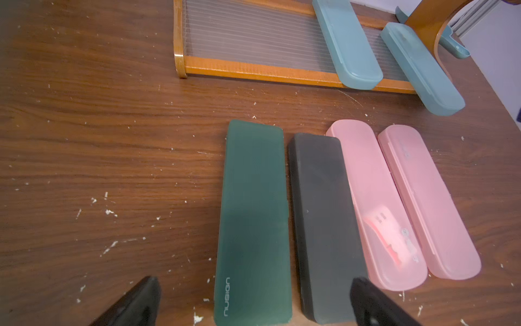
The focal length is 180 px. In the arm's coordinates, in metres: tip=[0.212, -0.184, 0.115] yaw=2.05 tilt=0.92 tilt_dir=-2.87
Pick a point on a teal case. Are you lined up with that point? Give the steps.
Teal case: pixel (252, 294)
Going straight down, the gripper lands at: (237, 273)
Offset right in the picture ~ 0.013 m
Offset up in the picture ~ -0.016 m
Picture right, in the arm's axes = (cos(yaw), sin(yaw)) = (cos(2.05), sin(2.05)) = (-0.461, 0.887)
Picture up, in the arm's axes = (-sin(yaw), cos(yaw)) = (-0.887, -0.461)
Move = offset right * picture right + offset up * picture up = 0.013 * (-0.461, 0.887) + (-0.016) * (-0.887, -0.461) = (0.008, 0.019) m
Target = tip + move = (0.212, -0.184) + (0.008, 0.019) = (0.220, -0.165) m
Distance to move = sqrt(0.008**2 + 0.019**2) = 0.021 m
Lined up (within 0.02 m)? 0.021 >= 0.02, so no
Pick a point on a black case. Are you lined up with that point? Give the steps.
Black case: pixel (332, 262)
Going straight down, the gripper lands at: (237, 273)
Offset right in the picture ~ 0.096 m
Offset up in the picture ~ 0.009 m
Picture right, in the arm's axes = (cos(yaw), sin(yaw)) = (cos(2.05), sin(2.05)) = (-0.461, 0.887)
Picture up, in the arm's axes = (-sin(yaw), cos(yaw)) = (-0.887, -0.461)
Move = offset right * picture right + offset up * picture up = 0.096 * (-0.461, 0.887) + 0.009 * (-0.887, -0.461) = (-0.052, 0.081) m
Target = tip + move = (0.212, -0.184) + (-0.052, 0.081) = (0.160, -0.103) m
Distance to move = sqrt((-0.052)**2 + 0.081**2) = 0.096 m
Lined up (within 0.02 m)? 0.096 >= 0.02, so no
